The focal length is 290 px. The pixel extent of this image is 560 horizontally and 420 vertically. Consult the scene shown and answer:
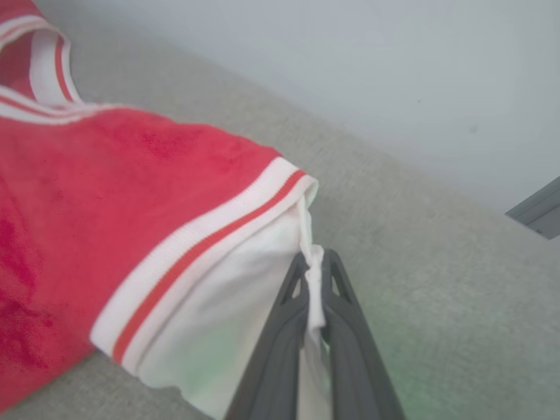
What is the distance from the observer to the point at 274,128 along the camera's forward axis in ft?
0.688

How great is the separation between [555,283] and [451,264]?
80mm

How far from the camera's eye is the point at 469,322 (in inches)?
6.00

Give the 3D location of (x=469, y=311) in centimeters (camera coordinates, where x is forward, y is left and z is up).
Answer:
(15.5, -11.0, -6.0)

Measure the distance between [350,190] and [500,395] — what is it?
0.141 metres

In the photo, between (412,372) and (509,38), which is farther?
(509,38)

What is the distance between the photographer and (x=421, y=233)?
6.97 inches

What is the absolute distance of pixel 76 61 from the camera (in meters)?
0.231

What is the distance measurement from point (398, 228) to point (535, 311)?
0.329ft

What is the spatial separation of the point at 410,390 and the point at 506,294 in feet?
0.298

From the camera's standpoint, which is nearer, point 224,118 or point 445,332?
point 445,332

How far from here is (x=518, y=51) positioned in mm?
219

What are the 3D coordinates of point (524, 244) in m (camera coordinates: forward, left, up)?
(0.181, -0.171, -0.024)

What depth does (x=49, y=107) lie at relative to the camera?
0.624ft

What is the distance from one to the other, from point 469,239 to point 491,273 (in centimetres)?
2.5

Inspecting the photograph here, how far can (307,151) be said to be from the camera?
7.93 inches

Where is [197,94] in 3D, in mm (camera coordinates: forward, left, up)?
(222, 62, 87)

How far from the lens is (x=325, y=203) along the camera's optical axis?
0.181m

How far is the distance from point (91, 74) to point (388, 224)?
24.4 cm

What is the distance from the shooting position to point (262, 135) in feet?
0.691
